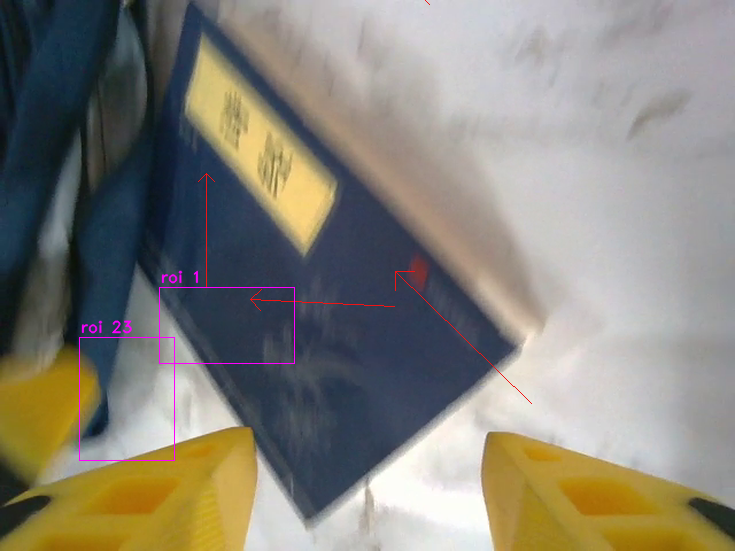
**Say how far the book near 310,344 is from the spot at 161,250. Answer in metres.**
Approx. 0.102 m

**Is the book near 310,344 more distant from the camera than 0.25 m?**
No

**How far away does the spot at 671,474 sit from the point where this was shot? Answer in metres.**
Approx. 0.134 m

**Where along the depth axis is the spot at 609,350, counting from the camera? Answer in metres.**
Approx. 0.139 m

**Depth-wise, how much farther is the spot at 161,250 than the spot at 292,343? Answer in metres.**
Approx. 0.041 m

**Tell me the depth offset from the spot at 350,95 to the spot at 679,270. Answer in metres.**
Approx. -0.049 m

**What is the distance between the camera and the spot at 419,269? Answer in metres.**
Approx. 0.141 m

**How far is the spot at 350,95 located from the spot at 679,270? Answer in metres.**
Approx. 0.129 m

